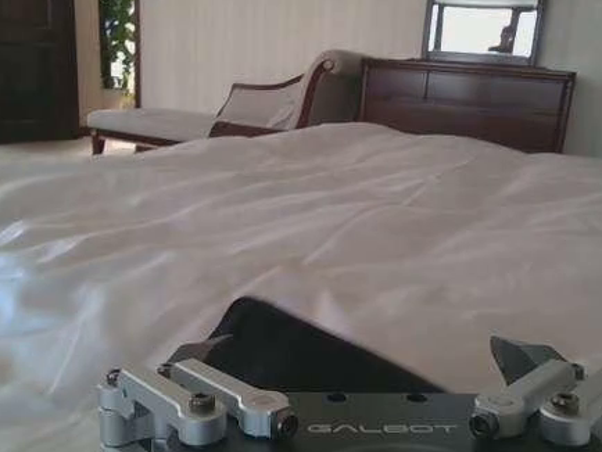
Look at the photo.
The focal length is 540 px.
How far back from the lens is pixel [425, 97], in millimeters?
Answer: Estimated at 2983 mm.
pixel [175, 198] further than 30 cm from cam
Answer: Yes.
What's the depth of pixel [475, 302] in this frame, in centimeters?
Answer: It's about 42.5 cm away.
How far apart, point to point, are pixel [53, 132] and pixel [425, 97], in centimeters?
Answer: Around 342.5 cm, point to point.
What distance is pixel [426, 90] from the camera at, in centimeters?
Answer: It's roughly 297.1 cm from the lens.
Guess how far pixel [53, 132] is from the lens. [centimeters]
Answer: About 487.6 cm.
